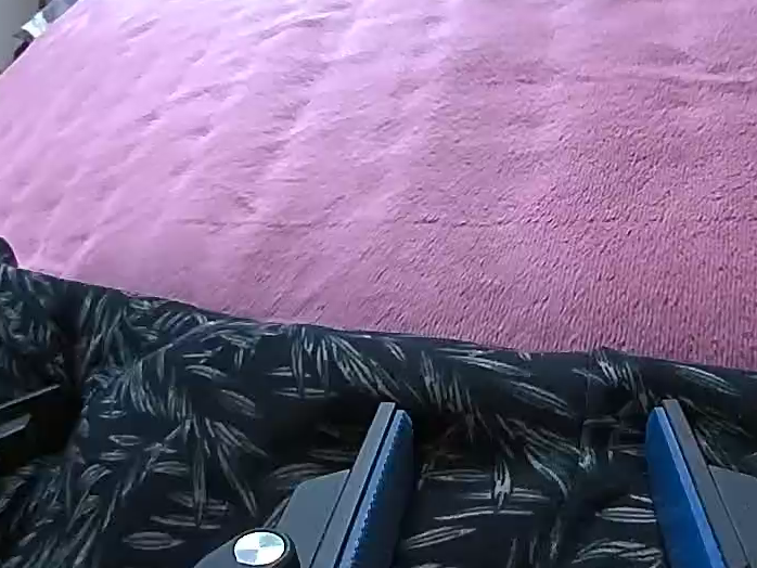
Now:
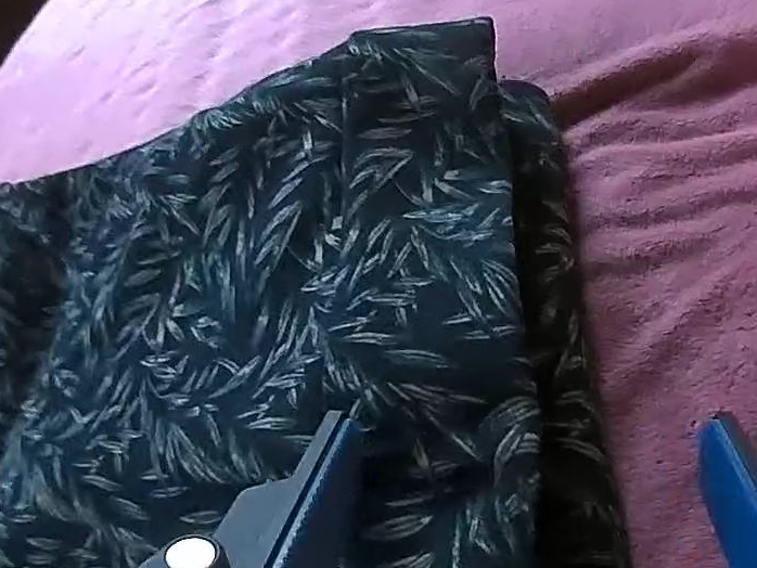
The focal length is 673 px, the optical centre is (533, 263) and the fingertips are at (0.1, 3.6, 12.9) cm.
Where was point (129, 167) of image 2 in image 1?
[170, 333]
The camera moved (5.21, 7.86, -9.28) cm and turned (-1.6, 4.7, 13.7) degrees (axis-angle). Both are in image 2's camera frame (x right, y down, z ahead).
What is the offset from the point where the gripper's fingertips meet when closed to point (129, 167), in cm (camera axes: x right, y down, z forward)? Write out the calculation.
Same point in image 1: (170, 333)
Lens distortion: too large to triangulate
Estimated depth ~ 22.3 cm
Right of the camera ~ -15.5 cm
Down from the camera ~ -3.7 cm
From the fingertips = (right, down, depth) - fingertips = (-15.5, -3.7, 22.3) - (0.1, 3.6, 12.9) = (-15.6, -7.3, 9.4) cm
Between the fingers? no
